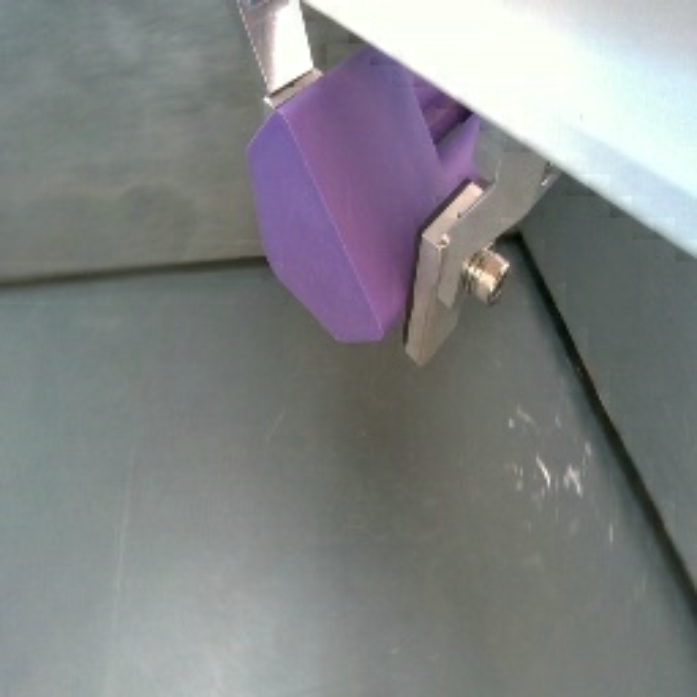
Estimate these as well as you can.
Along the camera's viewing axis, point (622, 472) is 22 centimetres out.
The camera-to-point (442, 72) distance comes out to 7 centimetres.
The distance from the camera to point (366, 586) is 19 centimetres.
